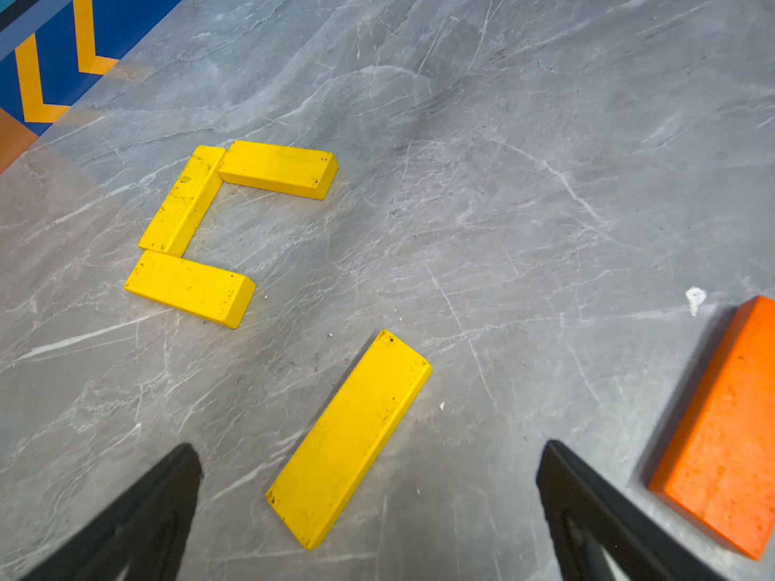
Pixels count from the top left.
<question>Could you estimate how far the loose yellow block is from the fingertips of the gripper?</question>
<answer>Approx. 74 mm</answer>
